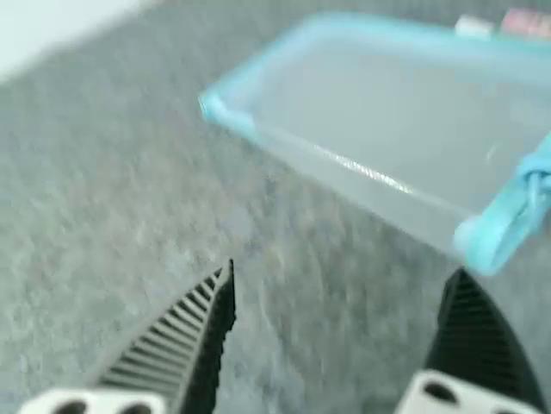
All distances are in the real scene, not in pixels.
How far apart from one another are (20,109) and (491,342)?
1.226ft

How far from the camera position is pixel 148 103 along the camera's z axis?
293 mm

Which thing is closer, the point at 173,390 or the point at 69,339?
the point at 173,390

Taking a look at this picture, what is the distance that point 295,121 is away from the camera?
0.828 ft

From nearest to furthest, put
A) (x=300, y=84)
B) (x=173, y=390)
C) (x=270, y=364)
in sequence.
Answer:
1. (x=173, y=390)
2. (x=270, y=364)
3. (x=300, y=84)

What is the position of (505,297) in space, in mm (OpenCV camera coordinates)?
(109, 42, 183)

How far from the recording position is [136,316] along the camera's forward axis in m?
0.228

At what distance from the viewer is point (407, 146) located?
0.225 meters

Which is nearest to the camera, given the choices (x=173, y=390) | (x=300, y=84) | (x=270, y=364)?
(x=173, y=390)

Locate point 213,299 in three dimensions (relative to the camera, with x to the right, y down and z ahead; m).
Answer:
(-0.016, 0.024, 0.105)

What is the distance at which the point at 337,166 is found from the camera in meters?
0.232

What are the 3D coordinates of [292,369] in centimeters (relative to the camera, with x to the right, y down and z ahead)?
(0.9, 8.0, 19.5)

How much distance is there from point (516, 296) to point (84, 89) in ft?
1.087

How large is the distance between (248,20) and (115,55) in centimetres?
11.7

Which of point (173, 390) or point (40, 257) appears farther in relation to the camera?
point (40, 257)

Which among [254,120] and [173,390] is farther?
[254,120]

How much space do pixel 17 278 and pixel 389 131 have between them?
0.843 ft

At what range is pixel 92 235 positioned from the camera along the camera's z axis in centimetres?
25.8

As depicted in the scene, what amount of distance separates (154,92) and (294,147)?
126 millimetres

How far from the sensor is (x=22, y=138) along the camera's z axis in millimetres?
312

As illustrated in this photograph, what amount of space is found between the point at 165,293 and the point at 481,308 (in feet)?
0.581

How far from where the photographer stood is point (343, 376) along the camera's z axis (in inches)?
7.40

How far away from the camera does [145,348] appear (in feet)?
0.286
